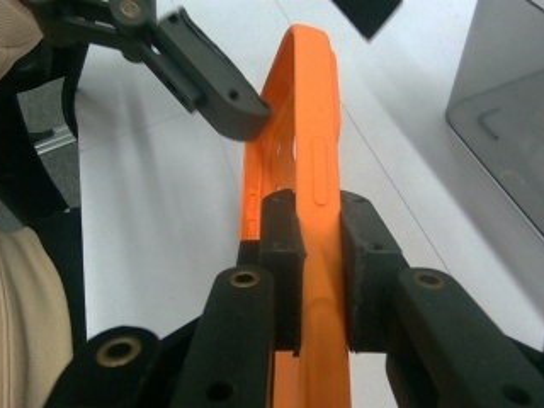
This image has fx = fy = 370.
I'm wondering how far the point at (279, 294) is from the point at (536, 266). I need it in cm. Answer in JSON.
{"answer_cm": 18.2}

Need depth of the point at (536, 266) from the camera. I need it in cm. Answer in JSON.
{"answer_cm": 19.0}

Would you say the point at (483, 19) or the point at (459, 240) is farther from the camera? Answer in JSON.
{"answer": "point at (459, 240)"}

From this vantage point, how far off is the point at (266, 43)? I need it in cm. Answer in JSON.
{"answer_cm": 32.1}

Depth of the point at (538, 203) from the viewer? I need it in cm. Answer in JSON.
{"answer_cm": 19.1}

